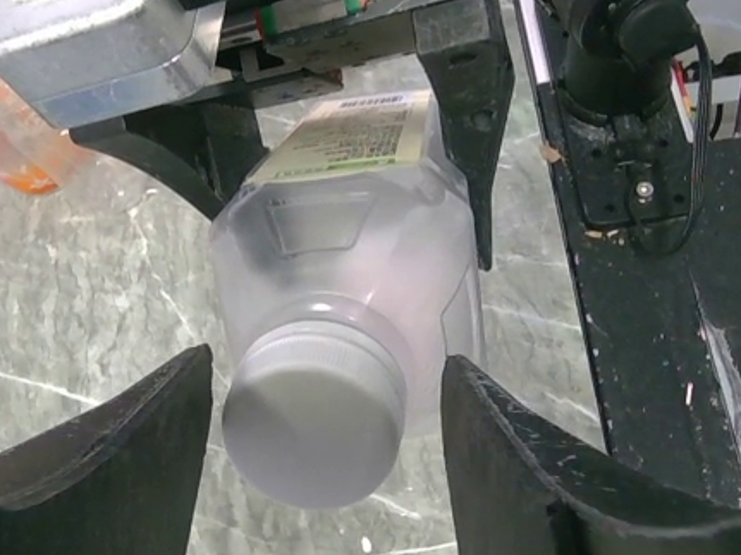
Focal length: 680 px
Question: Is a 0.064 meters forward movement of the gripper going to overshoot the bottle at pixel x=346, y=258 with the fingertips?
Answer: Yes.

Question: In the frame, which way do you look from the bottle to find the white cap at pixel x=315, y=404: down or up?
Answer: down

